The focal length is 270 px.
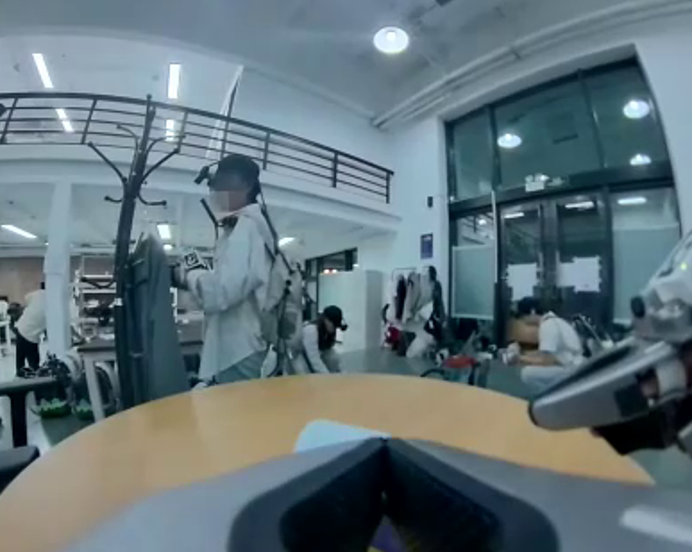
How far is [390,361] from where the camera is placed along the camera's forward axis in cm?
367.2

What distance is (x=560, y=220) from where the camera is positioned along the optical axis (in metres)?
2.907

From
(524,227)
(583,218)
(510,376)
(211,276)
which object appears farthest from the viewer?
(524,227)

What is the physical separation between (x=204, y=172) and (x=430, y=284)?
11.726 feet

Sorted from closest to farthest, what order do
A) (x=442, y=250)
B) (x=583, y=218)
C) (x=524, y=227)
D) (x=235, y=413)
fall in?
1. (x=235, y=413)
2. (x=583, y=218)
3. (x=524, y=227)
4. (x=442, y=250)

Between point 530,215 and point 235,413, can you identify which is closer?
point 235,413

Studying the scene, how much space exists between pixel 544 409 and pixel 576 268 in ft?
12.382

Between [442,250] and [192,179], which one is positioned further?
[442,250]

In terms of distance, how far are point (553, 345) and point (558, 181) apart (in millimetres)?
2508

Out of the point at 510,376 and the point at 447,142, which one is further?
the point at 447,142

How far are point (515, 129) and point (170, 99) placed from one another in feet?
19.337

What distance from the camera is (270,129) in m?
3.701

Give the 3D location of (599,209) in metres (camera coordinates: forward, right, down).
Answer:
(2.477, 3.062, -0.914)

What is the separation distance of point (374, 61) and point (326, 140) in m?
1.621

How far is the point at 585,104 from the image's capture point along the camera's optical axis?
8.270 ft

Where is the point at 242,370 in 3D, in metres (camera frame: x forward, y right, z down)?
(0.977, -0.408, 0.359)

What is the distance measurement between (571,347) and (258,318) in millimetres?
2070

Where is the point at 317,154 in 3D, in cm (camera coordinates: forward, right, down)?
(402.3, -45.3, -187.0)

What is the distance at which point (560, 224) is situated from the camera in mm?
2904

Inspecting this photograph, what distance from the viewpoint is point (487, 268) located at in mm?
3819

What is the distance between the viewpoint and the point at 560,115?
111.55 inches

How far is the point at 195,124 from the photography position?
329.2cm

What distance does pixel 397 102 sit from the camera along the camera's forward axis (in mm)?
4491
